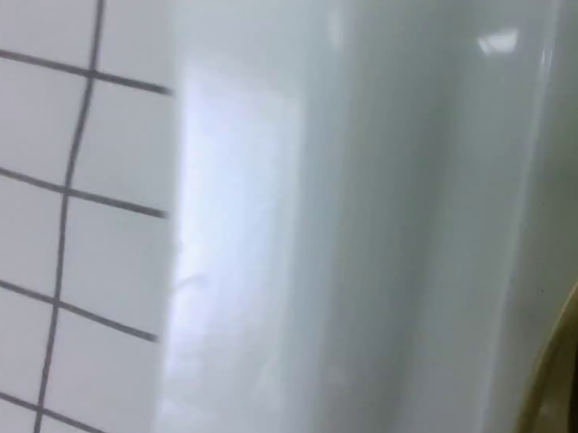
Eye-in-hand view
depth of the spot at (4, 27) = 254 mm
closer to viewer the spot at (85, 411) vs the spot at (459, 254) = the spot at (459, 254)
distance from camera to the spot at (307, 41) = 217 mm
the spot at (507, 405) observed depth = 206 mm
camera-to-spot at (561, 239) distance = 196 mm
